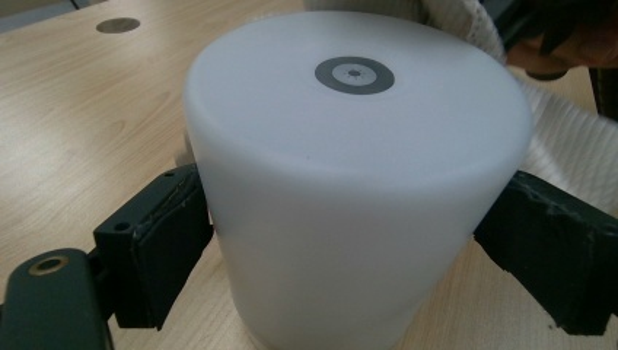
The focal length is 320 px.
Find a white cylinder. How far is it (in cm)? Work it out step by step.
Pixel: (359, 118)
Edges: (203, 180), (506, 180)
Apparent size = 506 − 203 = 303 px
Actual size ≈ 6.3 cm
Depth = focal length × actual size ÷ apparent size = 320 × 6.3 ÷ 303 = 6.7 cm
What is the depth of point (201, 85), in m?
0.068
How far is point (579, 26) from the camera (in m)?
0.153
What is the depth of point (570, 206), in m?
0.069
